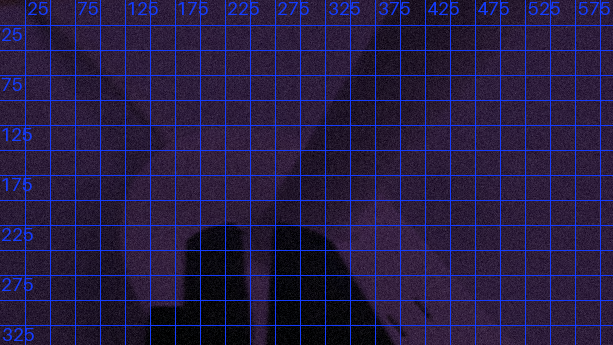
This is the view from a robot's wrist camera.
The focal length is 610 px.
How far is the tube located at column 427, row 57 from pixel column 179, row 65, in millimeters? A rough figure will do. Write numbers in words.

one hundred sixty-three millimetres

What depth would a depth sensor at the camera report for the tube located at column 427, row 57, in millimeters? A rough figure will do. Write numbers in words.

one hundred twenty-two millimetres

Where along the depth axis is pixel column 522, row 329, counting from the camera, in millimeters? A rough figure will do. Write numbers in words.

two hundred forty-seven millimetres

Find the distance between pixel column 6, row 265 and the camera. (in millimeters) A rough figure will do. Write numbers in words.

one hundred seventy-two millimetres

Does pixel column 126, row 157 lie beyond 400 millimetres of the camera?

no

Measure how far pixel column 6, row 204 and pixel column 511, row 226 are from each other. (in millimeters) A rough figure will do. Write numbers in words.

two hundred eleven millimetres

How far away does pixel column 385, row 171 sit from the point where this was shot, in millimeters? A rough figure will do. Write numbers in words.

one hundred forty-four millimetres

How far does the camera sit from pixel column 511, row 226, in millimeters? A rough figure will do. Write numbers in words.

two hundred eighty-four millimetres

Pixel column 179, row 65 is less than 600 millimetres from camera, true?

yes

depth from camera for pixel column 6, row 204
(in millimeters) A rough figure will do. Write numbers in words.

one hundred eighty-five millimetres

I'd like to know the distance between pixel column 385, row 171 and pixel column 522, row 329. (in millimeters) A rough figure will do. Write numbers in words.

one hundred thirty-six millimetres

